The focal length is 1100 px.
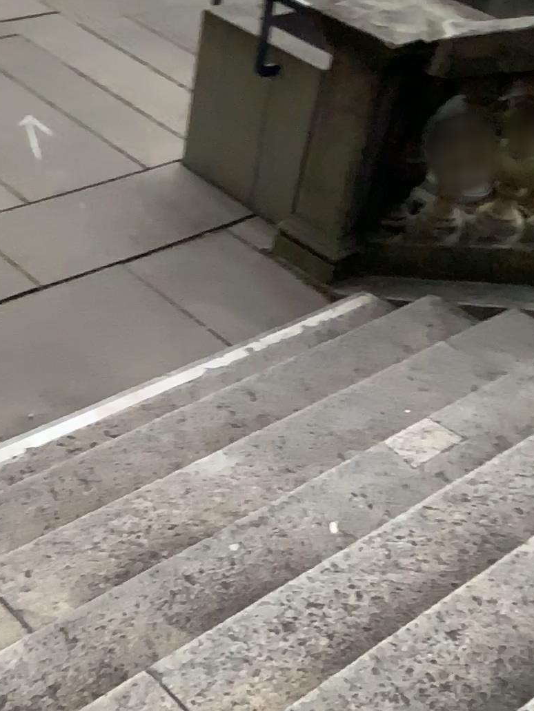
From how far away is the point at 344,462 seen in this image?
10.9ft

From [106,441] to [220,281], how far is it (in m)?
1.51

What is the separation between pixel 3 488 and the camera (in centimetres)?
335

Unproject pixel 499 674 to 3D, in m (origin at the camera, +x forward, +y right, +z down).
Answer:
(2.24, 0.48, 0.65)

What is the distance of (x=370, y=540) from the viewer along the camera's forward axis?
9.01 feet

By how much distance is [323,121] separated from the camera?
4830mm

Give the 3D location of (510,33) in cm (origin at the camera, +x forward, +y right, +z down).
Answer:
(428, 89, -119)

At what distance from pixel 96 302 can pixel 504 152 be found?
176 centimetres

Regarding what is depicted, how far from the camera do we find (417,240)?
492cm

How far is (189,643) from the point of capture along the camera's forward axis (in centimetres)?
241

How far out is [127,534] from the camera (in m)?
2.98

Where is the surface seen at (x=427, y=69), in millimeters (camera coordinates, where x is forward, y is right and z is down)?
(4577, 634, -1136)

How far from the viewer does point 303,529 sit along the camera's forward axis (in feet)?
9.66

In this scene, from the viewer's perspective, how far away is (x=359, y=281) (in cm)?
493
